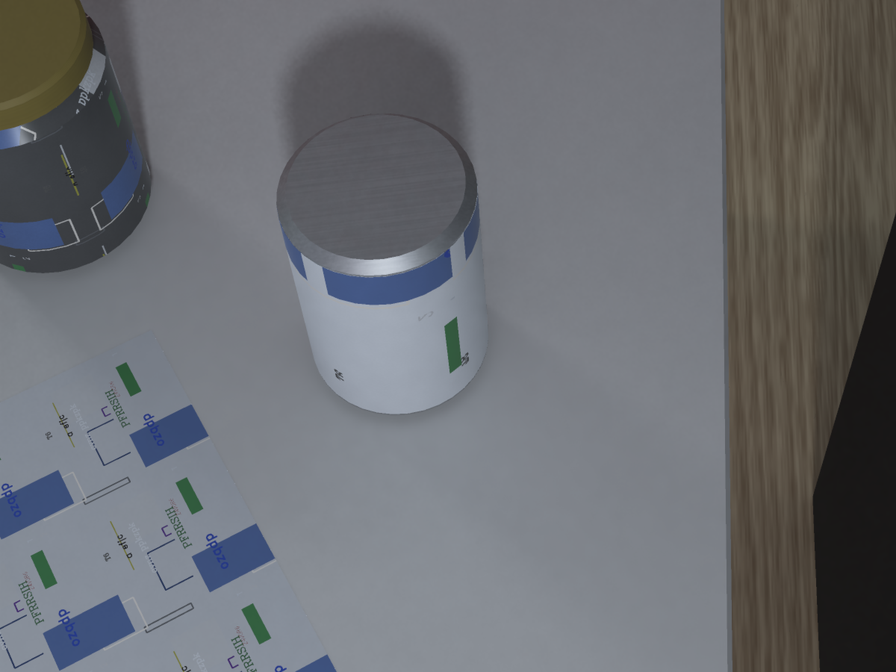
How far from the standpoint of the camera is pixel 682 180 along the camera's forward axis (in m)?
0.723

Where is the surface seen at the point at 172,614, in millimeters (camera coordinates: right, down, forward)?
(-106, 108, 628)

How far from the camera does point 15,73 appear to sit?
0.631 m

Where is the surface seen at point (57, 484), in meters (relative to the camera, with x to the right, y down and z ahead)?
(-0.158, 0.060, 0.661)

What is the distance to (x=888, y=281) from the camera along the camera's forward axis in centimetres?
105.9

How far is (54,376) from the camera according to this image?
0.689 metres

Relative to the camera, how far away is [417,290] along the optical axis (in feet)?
1.940

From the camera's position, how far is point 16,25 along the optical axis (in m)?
0.644

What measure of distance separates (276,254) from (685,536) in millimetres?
218

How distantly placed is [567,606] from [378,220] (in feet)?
0.539

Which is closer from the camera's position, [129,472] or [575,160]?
[129,472]

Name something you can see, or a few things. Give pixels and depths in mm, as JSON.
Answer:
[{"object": "can", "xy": [387, 260], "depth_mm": 577}]

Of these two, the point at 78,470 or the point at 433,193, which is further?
the point at 78,470

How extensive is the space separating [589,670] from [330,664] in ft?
0.319

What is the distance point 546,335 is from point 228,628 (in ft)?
0.586

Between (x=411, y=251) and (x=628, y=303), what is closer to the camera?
(x=411, y=251)

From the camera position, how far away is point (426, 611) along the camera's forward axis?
2.044ft

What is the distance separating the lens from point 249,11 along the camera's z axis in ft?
2.600
